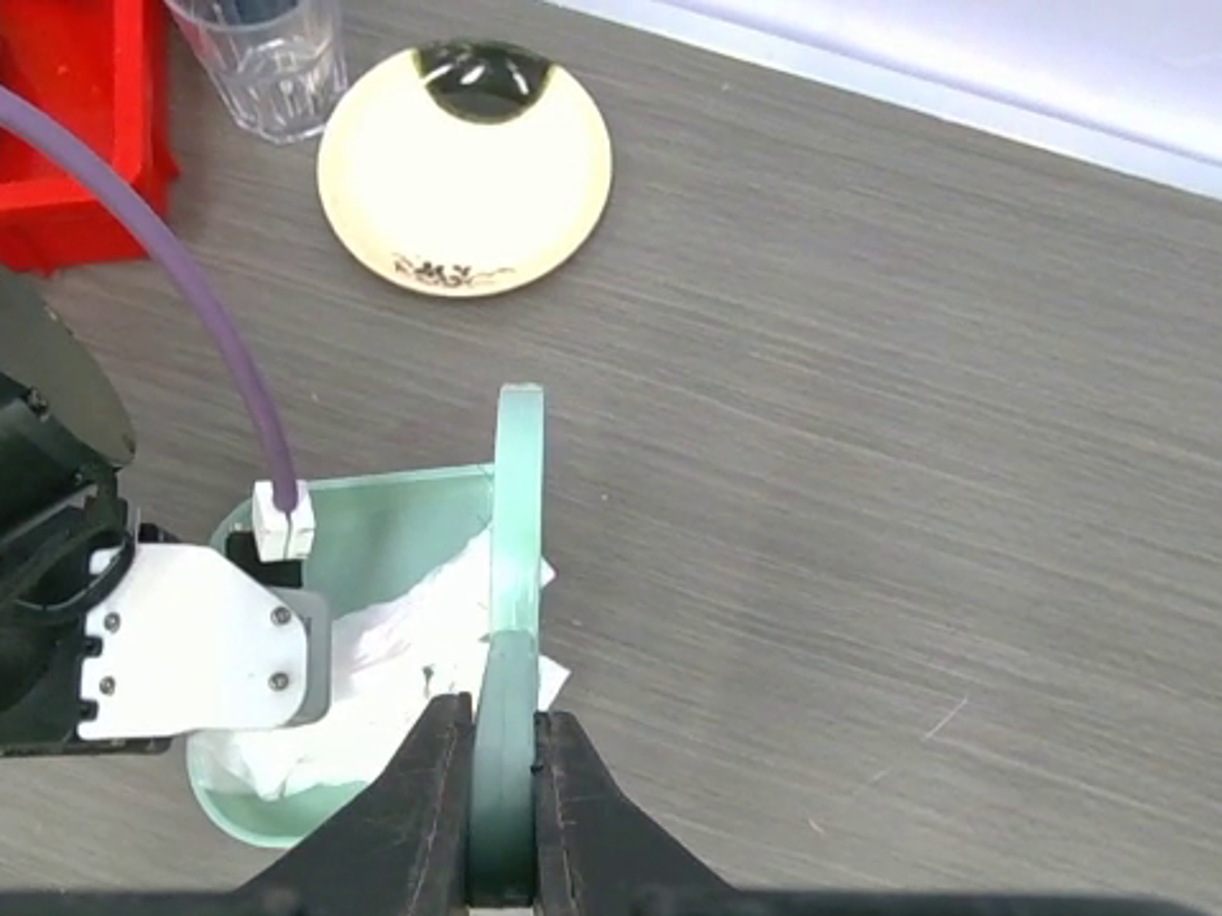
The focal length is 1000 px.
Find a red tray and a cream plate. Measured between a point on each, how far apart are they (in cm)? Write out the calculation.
Red tray: at (77, 52), depth ≈ 54.5 cm
Cream plate: at (463, 156), depth ≈ 52.5 cm
Offset across the image ≈ 22.5 cm
Depth offset = 54.5 - 52.5 = 2.0 cm
Distance = sqrt(offset across the image^2 + depth offset^2) = sqrt(22.5^2 + 2.0^2) = 22.6 cm
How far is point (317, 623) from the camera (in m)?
0.31
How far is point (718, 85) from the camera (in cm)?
53.8
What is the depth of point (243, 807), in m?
0.39
